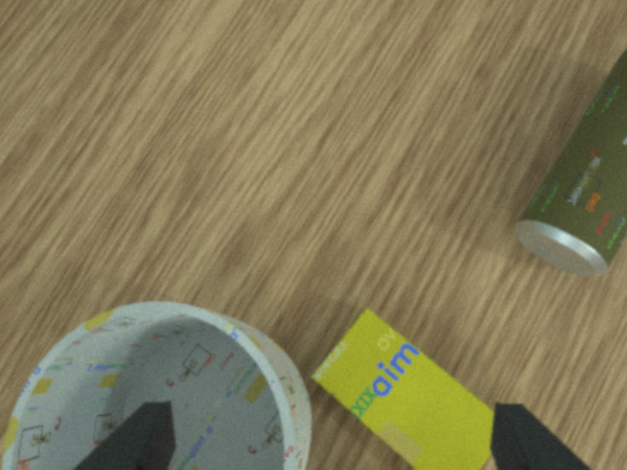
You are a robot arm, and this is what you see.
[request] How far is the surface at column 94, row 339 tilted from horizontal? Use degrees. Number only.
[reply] 90
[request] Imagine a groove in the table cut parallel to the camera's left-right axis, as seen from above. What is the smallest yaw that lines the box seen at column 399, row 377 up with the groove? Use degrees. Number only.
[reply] 40
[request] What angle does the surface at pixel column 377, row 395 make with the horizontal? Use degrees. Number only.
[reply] 0
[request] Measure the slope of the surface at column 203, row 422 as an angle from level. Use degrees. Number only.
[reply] 0
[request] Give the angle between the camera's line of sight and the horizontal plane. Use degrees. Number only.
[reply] 77
